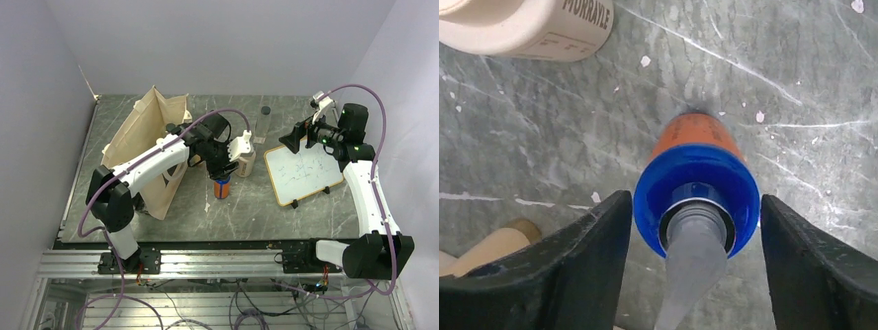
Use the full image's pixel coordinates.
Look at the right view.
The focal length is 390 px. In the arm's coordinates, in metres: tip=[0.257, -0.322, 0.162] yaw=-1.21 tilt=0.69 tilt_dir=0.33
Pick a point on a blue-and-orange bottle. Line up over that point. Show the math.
Blue-and-orange bottle: pixel (697, 200)
Where the gripper would land: (702, 201)
Gap right in the image ≈ -0.002 m
Gap up in the image ≈ 0.003 m
Image right, in the arm's axes = (cos(yaw), sin(yaw)) = (cos(-1.21), sin(-1.21)) = (0.353, -0.936)
Image up, in the arm's axes = (-sin(yaw), cos(yaw)) = (0.936, 0.353)
Move = gap right × image right + gap up × image up = -0.002 × (0.353, -0.936) + 0.003 × (0.936, 0.353) = (0.002, 0.003) m
Goal = tip + move = (0.257, -0.322) + (0.002, 0.003) = (0.259, -0.319) m
Length of the move = √(0.002² + 0.003²) = 0.004 m
Lined up before the move (within 0.02 m)? 0.004 < 0.02, so yes
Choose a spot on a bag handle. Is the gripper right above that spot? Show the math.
Bag handle: pixel (501, 244)
Where the gripper would land: (702, 201)
Gap right in the image ≈ -0.139 m
Gap up in the image ≈ -0.064 m
Image right, in the arm's axes = (cos(yaw), sin(yaw)) = (cos(-1.21), sin(-1.21)) = (0.353, -0.936)
Image up, in the arm's axes = (-sin(yaw), cos(yaw)) = (0.936, 0.353)
Move = gap right × image right + gap up × image up = -0.139 × (0.353, -0.936) + (-0.064) × (0.936, 0.353) = (-0.109, 0.108) m
Goal = tip + move = (0.257, -0.322) + (-0.109, 0.108) = (0.148, -0.214) m
Length of the move = √((-0.109)² + 0.108²) = 0.153 m
Lined up (within 0.02 m)? 0.153 ≥ 0.02, so no
